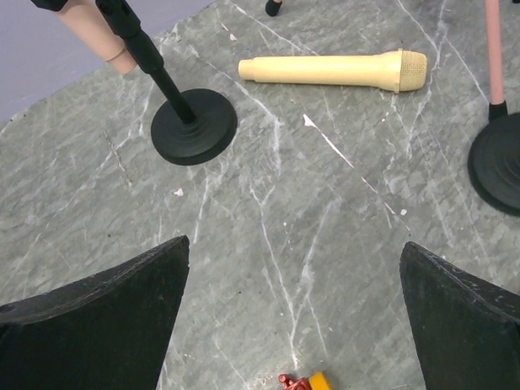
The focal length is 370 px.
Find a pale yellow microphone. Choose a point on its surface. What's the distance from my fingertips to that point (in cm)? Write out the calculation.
Where the fingertips would meet: at (293, 247), depth ≈ 14.9 cm
Pale yellow microphone: at (392, 71), depth ≈ 41.7 cm
Forward = object depth - fingertip depth = 41.7 - 14.9 = 26.8 cm
Right of the fingertips ≈ 10.2 cm
Down from the fingertips ≈ -17.1 cm
Total distance = √(forward² + right² + down²) = √(26.8² + 10.2² + (-17.1)²) = 33.4 cm
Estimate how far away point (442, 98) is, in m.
0.44
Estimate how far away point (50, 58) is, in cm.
49.9
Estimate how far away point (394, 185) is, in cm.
40.3
